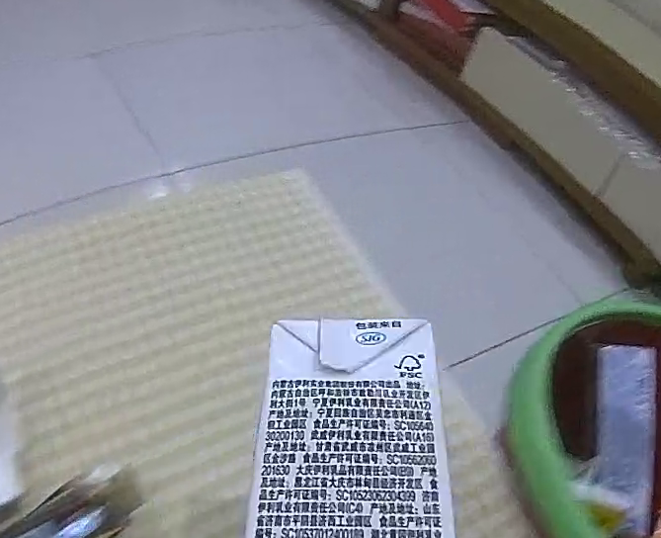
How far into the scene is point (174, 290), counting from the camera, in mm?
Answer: 361
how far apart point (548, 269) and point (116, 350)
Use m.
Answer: 1.009
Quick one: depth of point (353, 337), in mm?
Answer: 126
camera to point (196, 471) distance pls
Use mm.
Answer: 282
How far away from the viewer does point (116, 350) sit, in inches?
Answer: 12.7
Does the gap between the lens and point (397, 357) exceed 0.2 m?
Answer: no
